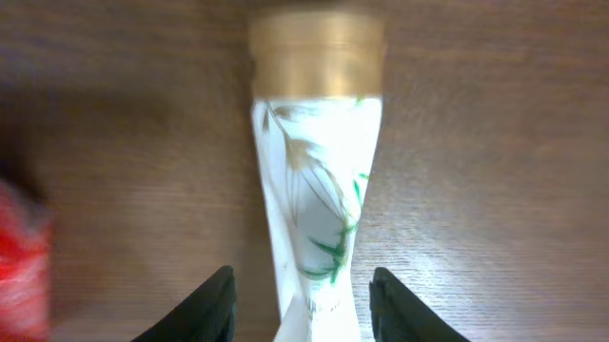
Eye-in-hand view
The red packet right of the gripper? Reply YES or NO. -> NO
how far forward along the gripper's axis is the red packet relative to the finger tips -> about 1.7 in
